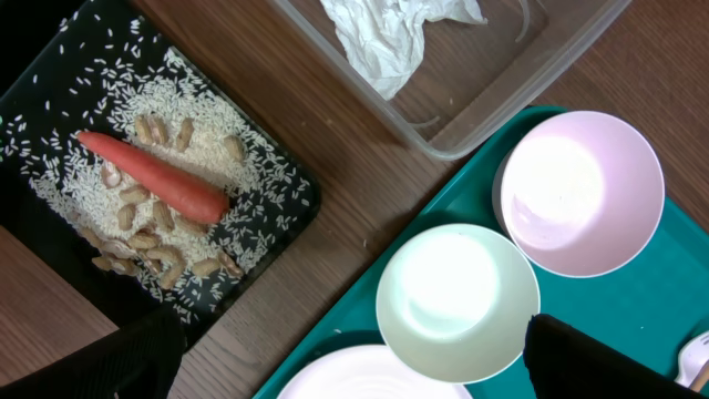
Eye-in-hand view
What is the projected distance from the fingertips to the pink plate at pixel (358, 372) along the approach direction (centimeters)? 13.9 cm.
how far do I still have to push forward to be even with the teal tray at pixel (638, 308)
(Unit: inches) 6.5 in.
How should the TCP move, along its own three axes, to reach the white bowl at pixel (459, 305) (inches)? Right: 3.4 in; down: 5.4 in; forward: 6.2 in.
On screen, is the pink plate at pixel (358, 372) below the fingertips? Yep.
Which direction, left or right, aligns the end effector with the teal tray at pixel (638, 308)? Right.
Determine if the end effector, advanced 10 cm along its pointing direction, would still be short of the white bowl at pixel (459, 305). Yep.
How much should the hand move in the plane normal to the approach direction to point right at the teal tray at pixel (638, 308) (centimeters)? Right: 24.5 cm; down: 14.7 cm.
